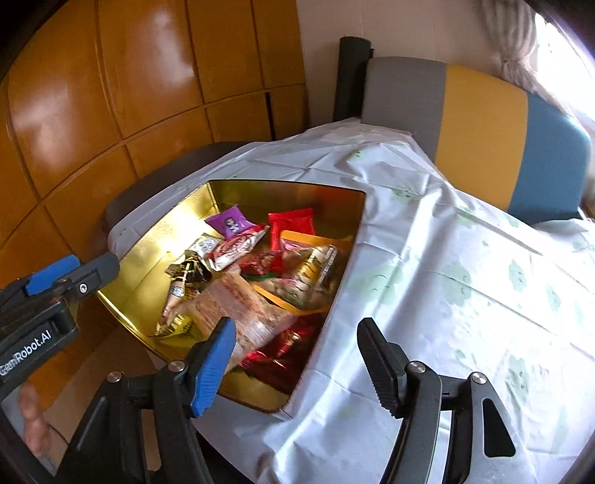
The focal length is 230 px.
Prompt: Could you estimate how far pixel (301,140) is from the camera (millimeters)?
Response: 653

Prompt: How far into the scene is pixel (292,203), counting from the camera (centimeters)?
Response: 34.2

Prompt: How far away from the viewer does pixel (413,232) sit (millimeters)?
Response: 287

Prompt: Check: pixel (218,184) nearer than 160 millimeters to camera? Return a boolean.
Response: False

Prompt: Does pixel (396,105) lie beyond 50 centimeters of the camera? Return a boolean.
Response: True

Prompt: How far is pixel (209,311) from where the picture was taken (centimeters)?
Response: 18.3

